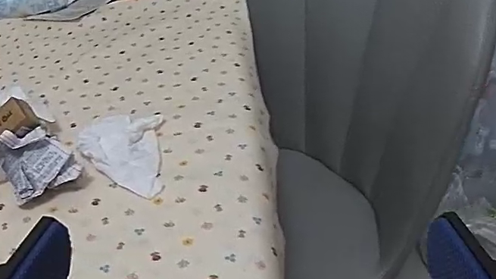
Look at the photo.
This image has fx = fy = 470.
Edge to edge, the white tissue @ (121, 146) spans 6.8 cm.
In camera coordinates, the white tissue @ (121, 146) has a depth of 40.0 cm.
